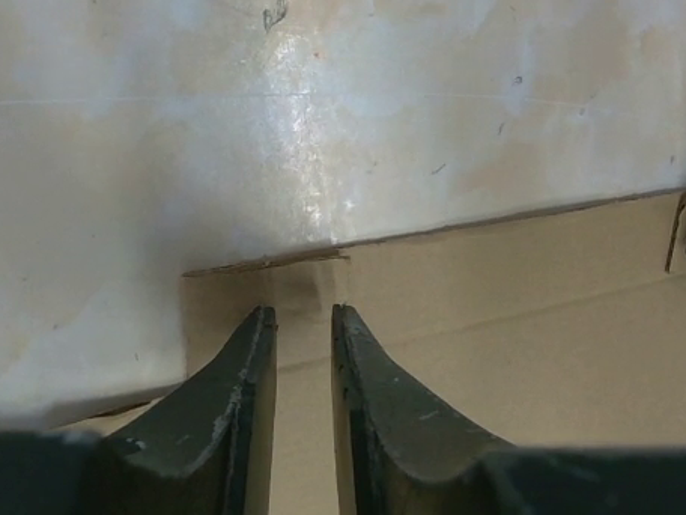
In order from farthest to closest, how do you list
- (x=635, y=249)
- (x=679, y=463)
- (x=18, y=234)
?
(x=635, y=249), (x=18, y=234), (x=679, y=463)

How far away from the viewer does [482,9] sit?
0.150m

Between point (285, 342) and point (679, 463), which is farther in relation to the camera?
point (285, 342)

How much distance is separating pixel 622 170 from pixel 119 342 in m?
0.144

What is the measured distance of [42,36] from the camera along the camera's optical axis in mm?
113

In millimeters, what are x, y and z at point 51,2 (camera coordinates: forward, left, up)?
(112, 52, 46)

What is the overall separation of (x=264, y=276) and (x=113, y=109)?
5.1cm

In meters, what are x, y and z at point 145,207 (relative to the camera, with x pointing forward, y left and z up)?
(0.133, 0.041, 0.011)

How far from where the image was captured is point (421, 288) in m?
0.173

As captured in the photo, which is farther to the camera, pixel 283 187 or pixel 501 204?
pixel 501 204

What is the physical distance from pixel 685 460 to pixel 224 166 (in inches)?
4.55

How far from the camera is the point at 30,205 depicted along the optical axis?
12.3 cm

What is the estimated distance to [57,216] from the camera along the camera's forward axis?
0.414 feet

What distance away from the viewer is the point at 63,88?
4.63 inches

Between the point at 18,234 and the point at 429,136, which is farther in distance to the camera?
the point at 429,136

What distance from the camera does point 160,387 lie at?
0.151 meters

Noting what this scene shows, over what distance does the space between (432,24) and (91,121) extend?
0.254 ft

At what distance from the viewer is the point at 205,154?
0.135 meters

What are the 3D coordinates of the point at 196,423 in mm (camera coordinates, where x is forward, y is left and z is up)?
(81, 19, -21)

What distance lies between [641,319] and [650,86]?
0.077 meters

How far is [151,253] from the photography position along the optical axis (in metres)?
0.138

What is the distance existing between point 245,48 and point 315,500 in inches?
4.92

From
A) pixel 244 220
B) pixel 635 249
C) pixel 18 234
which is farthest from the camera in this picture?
pixel 635 249
